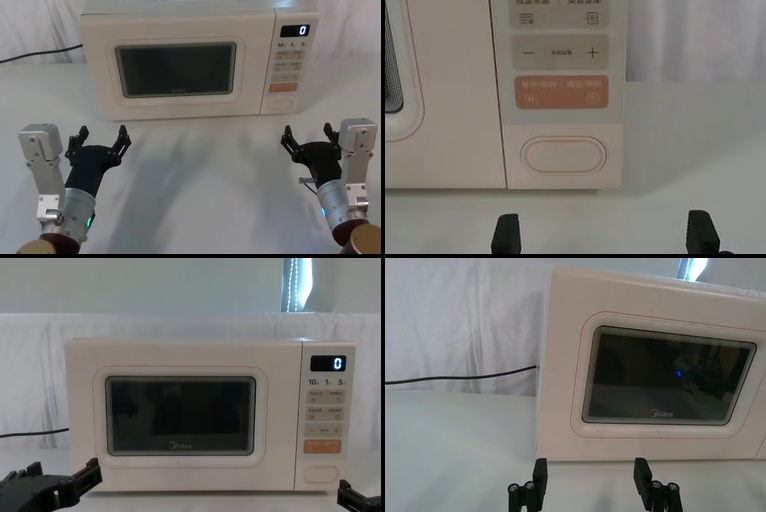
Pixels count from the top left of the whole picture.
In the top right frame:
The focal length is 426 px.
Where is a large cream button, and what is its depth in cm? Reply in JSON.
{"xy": [564, 154], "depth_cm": 28.5}
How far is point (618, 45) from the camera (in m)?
0.256
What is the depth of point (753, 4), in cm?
54.7
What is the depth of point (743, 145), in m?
0.376
